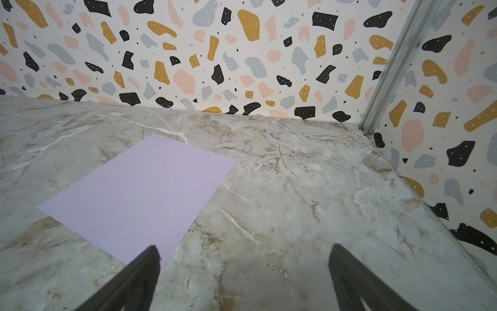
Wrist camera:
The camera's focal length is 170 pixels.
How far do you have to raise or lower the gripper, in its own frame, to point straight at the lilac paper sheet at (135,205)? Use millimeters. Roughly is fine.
down by 77 millimeters
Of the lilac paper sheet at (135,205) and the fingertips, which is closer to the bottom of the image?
the fingertips
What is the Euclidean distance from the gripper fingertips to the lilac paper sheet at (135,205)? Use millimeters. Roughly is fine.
204 millimeters
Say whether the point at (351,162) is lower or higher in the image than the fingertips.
higher
